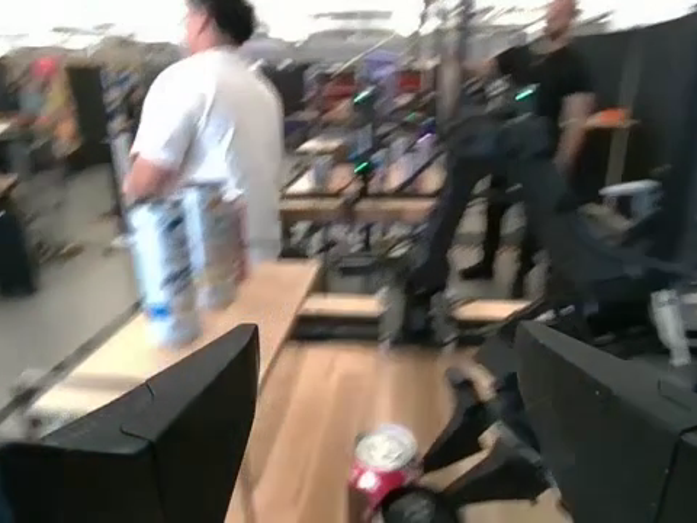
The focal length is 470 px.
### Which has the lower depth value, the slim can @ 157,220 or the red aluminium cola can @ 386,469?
red aluminium cola can

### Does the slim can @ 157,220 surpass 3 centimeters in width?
yes

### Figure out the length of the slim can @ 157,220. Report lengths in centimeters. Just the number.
15.5

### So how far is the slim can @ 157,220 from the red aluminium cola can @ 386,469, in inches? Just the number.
12.5

